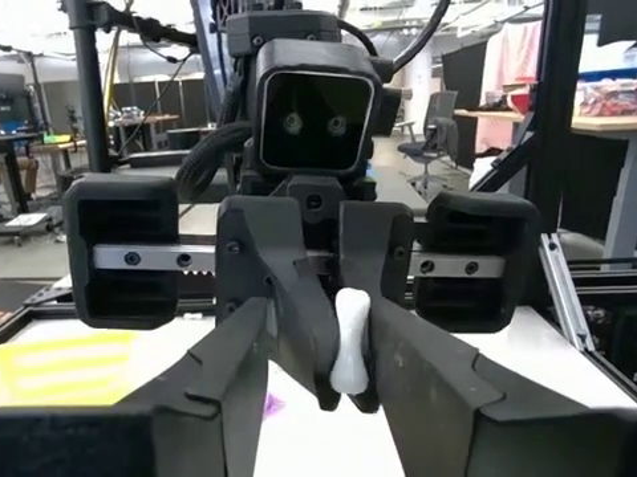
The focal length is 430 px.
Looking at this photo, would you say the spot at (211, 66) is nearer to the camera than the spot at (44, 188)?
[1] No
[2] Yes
2
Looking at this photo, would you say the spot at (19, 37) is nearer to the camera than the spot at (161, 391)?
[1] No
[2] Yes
1
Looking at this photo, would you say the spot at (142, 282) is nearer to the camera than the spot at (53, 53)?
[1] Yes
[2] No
1
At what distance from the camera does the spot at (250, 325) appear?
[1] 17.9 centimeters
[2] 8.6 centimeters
2
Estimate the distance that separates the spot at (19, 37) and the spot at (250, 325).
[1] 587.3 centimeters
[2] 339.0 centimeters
1
